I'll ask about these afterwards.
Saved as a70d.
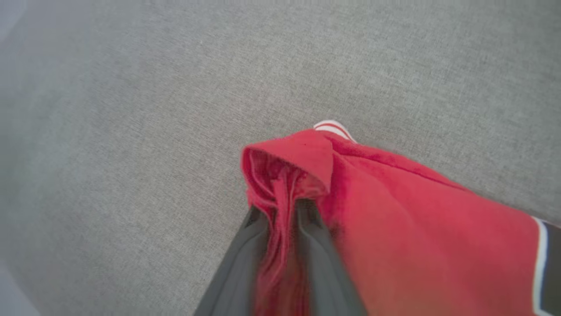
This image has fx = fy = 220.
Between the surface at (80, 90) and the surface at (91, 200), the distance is 4.8 in.
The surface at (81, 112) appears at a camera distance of 8.0 in.
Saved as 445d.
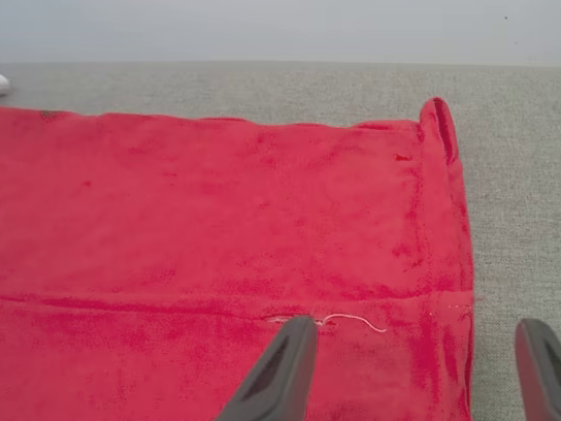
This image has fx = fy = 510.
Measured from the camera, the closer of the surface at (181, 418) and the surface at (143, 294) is the surface at (181, 418).
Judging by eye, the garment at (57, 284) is 9.2 in from the camera.
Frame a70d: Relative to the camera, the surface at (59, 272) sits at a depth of 7.0 in.
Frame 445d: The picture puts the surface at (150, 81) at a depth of 14.1 in.
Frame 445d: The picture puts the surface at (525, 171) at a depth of 9.5 in.
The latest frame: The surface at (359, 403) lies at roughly 6.4 in from the camera.
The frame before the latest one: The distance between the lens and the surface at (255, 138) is 6.1 in.
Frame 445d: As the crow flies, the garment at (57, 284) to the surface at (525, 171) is 8.6 in.
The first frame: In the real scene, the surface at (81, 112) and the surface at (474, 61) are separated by 13.1 in, point to point.
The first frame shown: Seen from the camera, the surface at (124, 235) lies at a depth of 6.4 in.
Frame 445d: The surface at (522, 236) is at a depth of 8.3 in.
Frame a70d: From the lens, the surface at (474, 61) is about 5.5 in away.
